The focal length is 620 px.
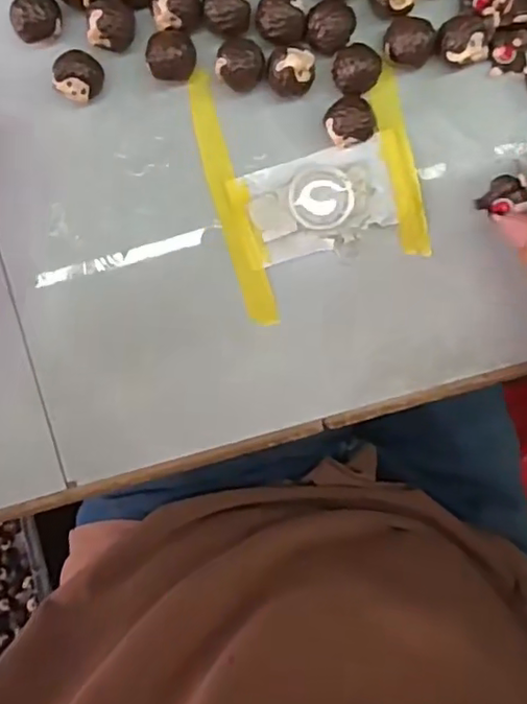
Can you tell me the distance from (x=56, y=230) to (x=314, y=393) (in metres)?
0.16

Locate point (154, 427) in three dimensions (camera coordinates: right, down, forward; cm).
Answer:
(-6.0, 4.0, 34.5)

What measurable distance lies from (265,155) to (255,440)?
0.509 feet

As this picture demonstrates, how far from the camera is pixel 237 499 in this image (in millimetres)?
451

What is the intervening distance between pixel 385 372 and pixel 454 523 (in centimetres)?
16.7

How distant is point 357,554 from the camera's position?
39.5 centimetres

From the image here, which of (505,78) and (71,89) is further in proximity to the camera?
(505,78)

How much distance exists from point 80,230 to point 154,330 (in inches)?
2.60

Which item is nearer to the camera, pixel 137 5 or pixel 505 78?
pixel 137 5

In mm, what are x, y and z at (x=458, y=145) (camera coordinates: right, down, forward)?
(103, -110, 325)

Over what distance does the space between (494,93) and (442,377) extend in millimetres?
154

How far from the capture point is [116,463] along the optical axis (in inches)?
13.57

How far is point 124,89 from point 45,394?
16.7 centimetres

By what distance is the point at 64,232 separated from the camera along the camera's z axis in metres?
0.31

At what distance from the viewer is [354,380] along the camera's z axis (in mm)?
346

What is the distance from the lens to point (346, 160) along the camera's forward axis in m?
0.32

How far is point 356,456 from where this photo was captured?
0.47 meters

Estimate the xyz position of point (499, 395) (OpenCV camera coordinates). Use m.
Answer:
(0.185, 0.031, 0.514)

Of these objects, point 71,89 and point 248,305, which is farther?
point 248,305

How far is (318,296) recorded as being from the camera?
334 millimetres

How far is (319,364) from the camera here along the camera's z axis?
342mm
